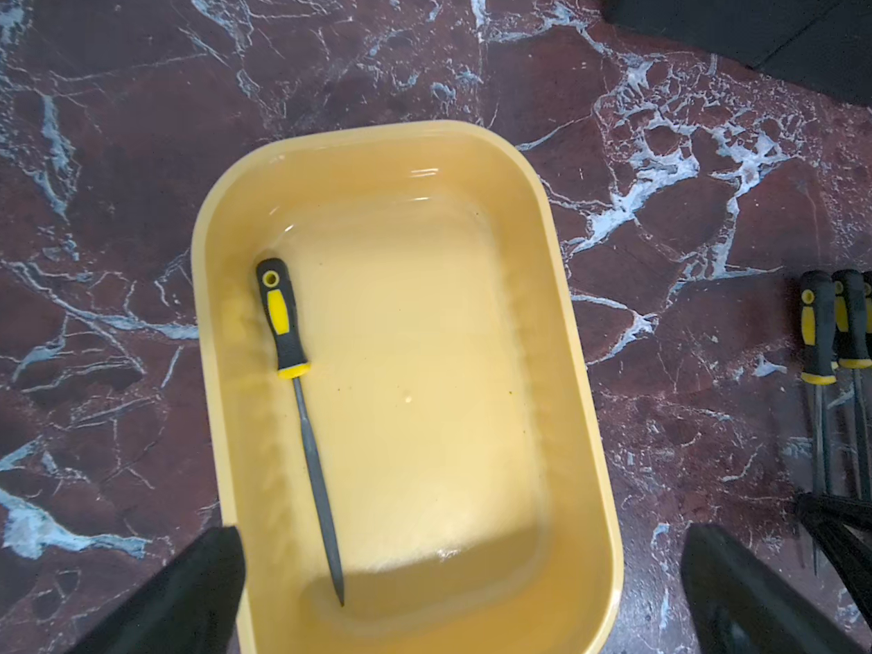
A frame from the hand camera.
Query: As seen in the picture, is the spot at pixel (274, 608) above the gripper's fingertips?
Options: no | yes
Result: no
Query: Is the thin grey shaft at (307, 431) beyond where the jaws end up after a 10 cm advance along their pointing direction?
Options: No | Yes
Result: Yes
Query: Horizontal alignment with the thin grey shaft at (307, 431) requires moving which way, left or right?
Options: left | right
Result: left
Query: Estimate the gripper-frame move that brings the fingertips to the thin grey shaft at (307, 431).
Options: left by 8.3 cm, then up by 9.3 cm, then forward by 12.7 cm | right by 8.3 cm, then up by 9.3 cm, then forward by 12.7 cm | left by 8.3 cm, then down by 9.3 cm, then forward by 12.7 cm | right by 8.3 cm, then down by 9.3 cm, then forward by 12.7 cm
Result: left by 8.3 cm, then down by 9.3 cm, then forward by 12.7 cm
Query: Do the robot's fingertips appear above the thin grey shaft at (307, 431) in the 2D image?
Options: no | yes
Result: no
